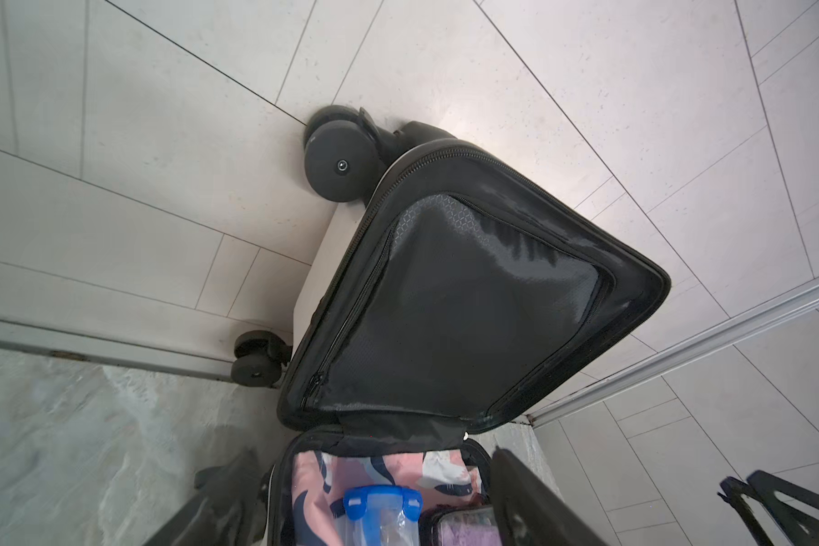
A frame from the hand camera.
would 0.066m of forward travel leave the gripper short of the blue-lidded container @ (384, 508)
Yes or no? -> yes
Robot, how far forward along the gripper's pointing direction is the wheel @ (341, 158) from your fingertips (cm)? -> 19.1cm
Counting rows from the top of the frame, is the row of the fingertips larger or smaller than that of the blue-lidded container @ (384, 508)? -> smaller
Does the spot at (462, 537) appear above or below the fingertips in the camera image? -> below
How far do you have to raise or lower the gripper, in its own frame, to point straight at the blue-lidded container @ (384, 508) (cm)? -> 25.2cm down
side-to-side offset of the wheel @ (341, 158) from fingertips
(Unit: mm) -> 23mm to the left
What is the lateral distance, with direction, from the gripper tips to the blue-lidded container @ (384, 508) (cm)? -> 1.3cm to the right
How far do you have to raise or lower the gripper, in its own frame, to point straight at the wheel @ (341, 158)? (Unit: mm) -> 66mm up
